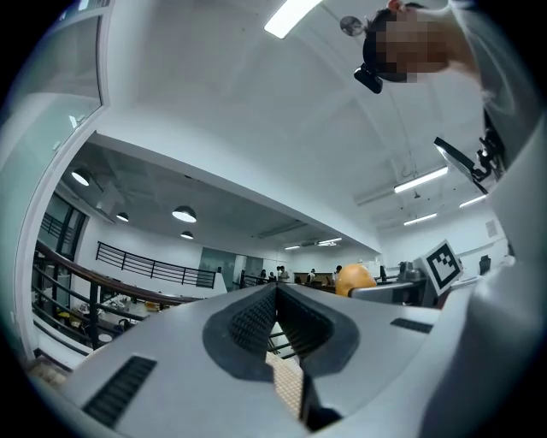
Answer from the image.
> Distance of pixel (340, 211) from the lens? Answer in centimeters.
280.1 cm
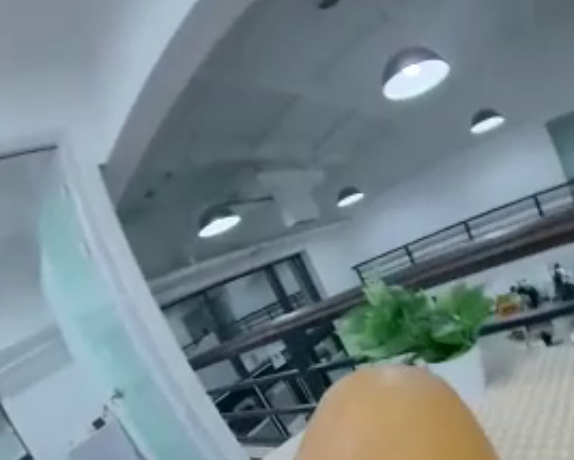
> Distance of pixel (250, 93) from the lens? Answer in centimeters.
425.3 cm
